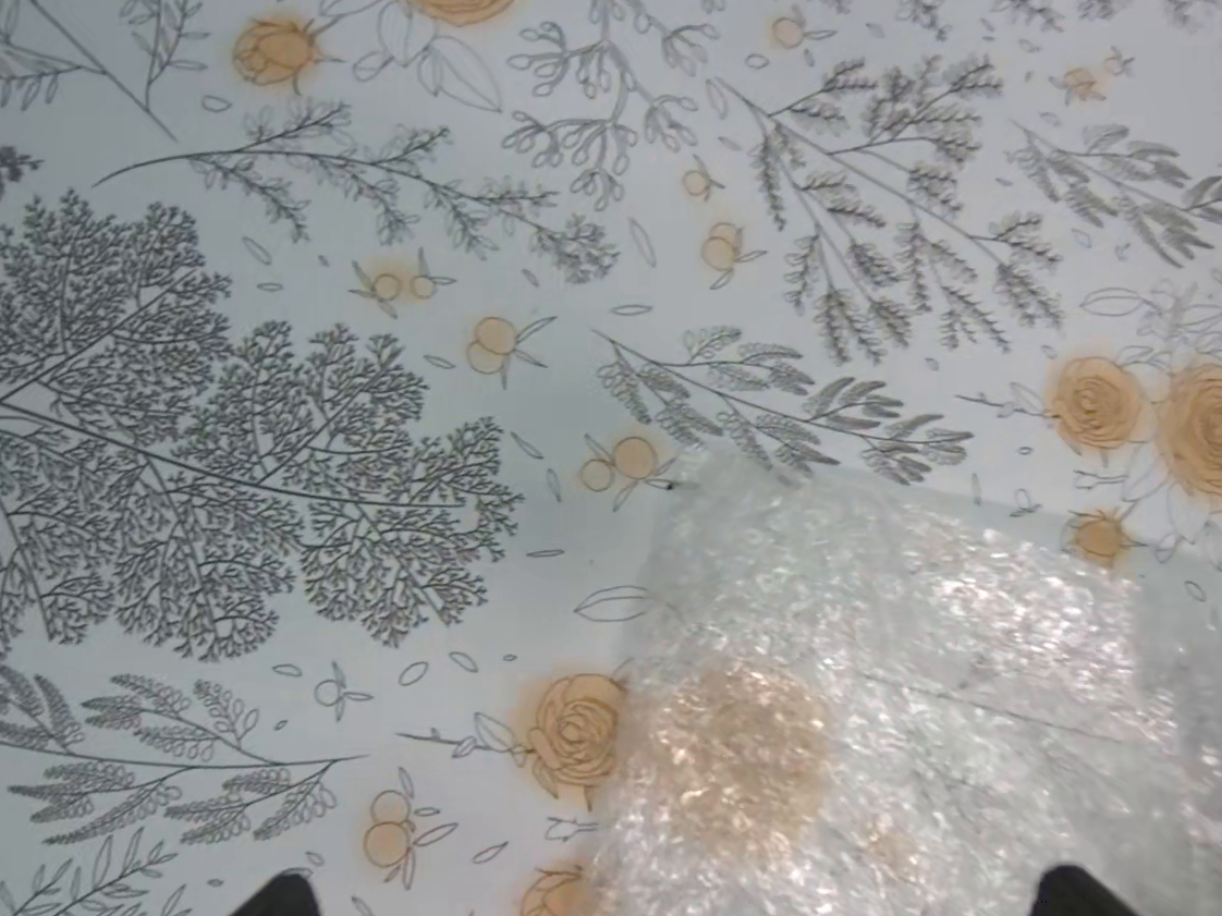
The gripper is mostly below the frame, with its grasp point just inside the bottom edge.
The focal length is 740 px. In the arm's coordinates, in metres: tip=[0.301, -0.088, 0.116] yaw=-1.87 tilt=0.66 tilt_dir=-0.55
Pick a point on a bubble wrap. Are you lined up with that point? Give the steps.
Bubble wrap: at (921, 715)
Where the gripper would land if lowered vertically: (597, 764)
Offset right in the image ≈ 0.088 m
Offset up in the image ≈ 0.009 m
Image right, in the arm's axes = (cos(yaw), sin(yaw)) = (cos(-1.87), sin(-1.87)) = (-0.295, -0.956)
Image up, in the arm's axes = (-sin(yaw), cos(yaw)) = (0.956, -0.295)
Move = offset right * image right + offset up * image up = 0.088 * (-0.295, -0.956) + 0.009 * (0.956, -0.295) = (-0.017, -0.087) m
Goal = tip + move = (0.301, -0.088) + (-0.017, -0.087) = (0.284, -0.175) m
Length of the move = sqrt((-0.017)^2 + (-0.087)^2) = 0.089 m
Lined up (within 0.02 m)? 0.089 >= 0.02, so no
